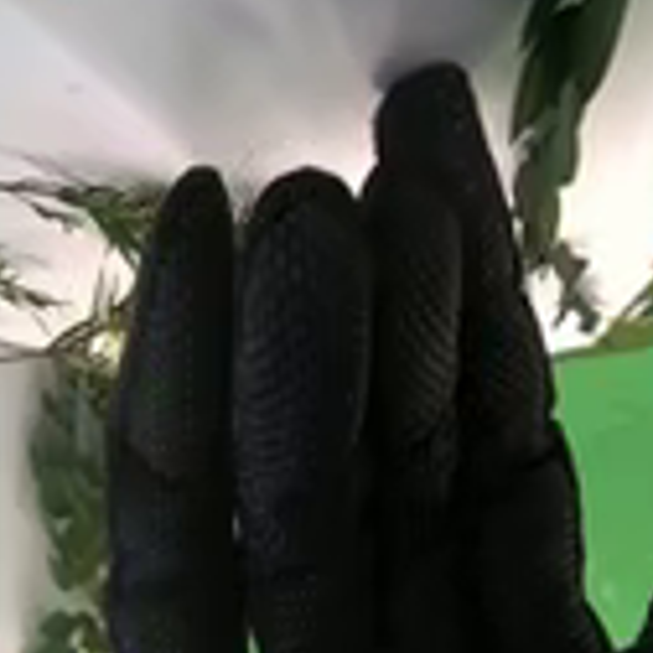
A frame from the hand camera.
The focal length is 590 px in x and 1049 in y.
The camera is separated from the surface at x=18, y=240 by 7.6 inches.
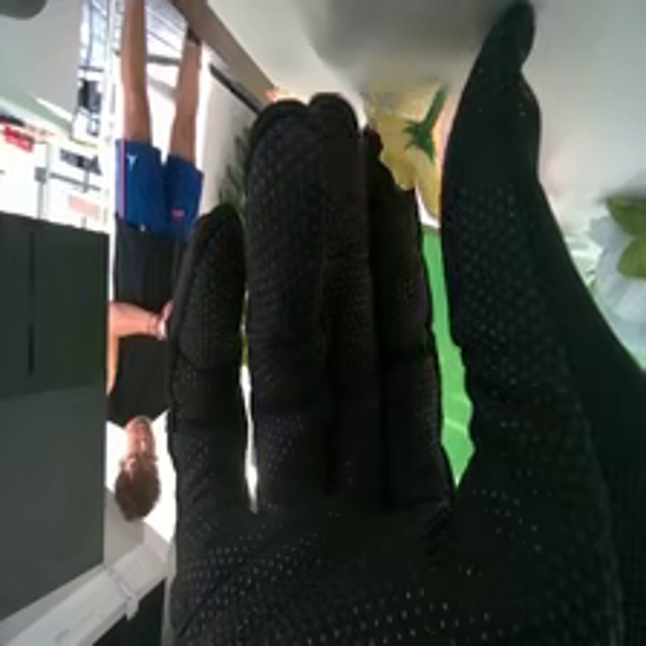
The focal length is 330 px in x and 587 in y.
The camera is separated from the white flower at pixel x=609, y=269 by 5.4 inches.
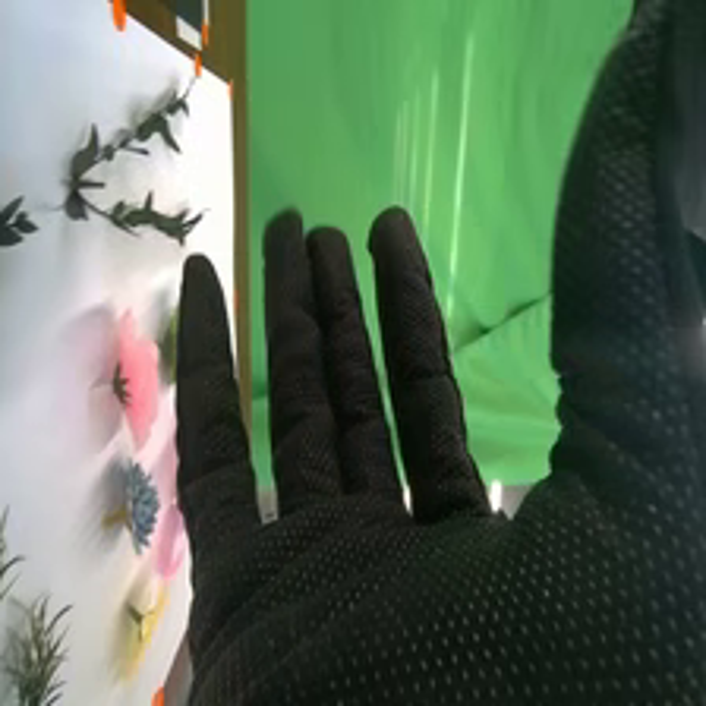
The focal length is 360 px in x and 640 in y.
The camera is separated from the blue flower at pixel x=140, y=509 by 9.3 inches.
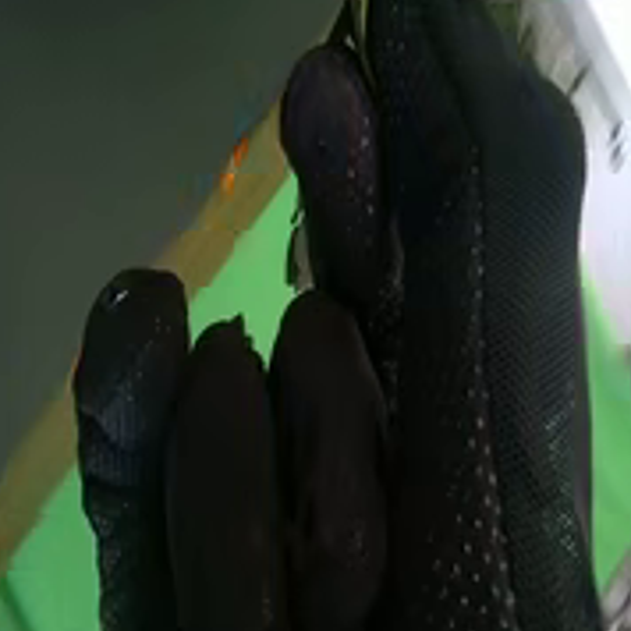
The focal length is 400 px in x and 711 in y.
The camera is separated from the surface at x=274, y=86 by 12.6 inches.
